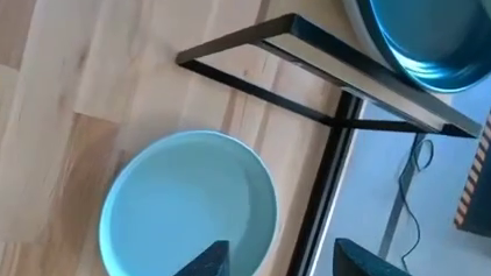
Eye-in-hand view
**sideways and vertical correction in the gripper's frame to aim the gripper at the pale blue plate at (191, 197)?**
7.0 centimeters to the left; 8.5 centimeters down

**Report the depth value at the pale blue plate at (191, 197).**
38.5 centimeters

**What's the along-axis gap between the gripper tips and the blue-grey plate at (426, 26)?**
19.2 centimeters

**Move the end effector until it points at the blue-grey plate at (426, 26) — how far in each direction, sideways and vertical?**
11.4 centimeters to the right; 7.2 centimeters up

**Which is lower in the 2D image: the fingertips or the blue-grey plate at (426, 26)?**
the fingertips

